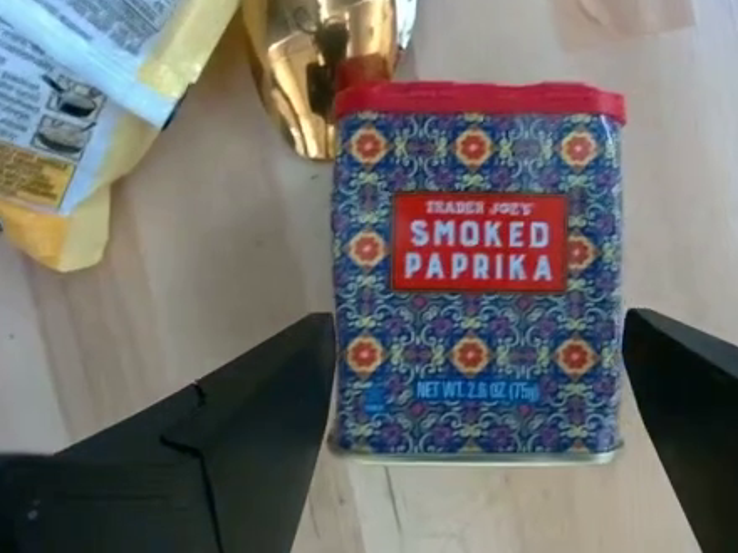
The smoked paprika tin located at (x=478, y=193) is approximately 58mm in width.
